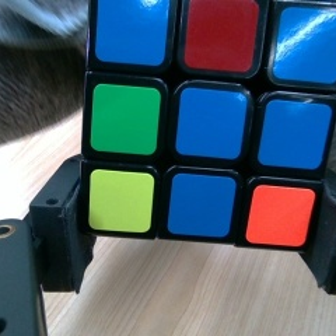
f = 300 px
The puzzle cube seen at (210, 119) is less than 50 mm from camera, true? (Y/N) N.
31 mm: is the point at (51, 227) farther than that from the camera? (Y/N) Y.
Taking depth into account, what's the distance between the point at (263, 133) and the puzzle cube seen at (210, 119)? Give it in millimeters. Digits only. 14
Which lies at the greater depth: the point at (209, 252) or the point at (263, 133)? point at (209, 252)
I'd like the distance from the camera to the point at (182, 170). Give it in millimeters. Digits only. 81
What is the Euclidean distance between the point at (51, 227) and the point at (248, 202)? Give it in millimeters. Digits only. 51
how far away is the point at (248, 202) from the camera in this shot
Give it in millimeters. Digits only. 82
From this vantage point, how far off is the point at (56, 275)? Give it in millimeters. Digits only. 76
